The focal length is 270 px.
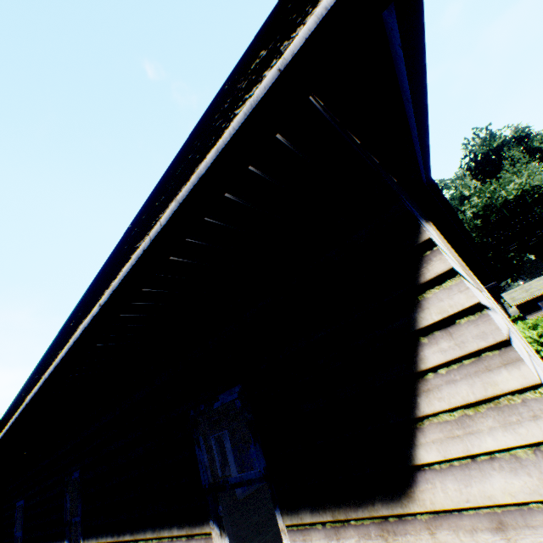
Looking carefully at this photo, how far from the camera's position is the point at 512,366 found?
1449mm

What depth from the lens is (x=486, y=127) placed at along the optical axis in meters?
58.2

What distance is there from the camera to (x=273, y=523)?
6461mm

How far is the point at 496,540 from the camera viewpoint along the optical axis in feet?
4.62

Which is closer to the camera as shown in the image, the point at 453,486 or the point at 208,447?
the point at 453,486

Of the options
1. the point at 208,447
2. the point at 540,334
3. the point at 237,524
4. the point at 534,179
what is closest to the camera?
the point at 208,447

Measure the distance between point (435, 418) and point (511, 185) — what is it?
214 ft

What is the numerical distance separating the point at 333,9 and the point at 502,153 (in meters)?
78.4

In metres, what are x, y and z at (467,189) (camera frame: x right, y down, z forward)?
(41.89, -17.54, 58.16)

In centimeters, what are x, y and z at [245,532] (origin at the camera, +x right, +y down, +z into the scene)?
(-63, 638, 664)

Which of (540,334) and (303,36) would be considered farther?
(540,334)

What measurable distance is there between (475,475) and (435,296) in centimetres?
99

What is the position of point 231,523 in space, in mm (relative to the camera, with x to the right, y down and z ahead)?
(-1135, 7107, 7645)

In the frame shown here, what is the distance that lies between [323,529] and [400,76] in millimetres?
3171

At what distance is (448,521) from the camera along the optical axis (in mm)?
1544

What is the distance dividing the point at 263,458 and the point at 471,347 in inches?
76.2

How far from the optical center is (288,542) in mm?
2166

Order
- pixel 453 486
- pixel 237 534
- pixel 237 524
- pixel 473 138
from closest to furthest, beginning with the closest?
pixel 453 486 → pixel 237 534 → pixel 237 524 → pixel 473 138

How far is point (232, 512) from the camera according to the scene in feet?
28.3

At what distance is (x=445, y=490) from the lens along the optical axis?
5.15ft

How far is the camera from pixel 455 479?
60.9 inches

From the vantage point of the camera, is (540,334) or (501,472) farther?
(540,334)

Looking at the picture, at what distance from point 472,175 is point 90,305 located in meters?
80.8
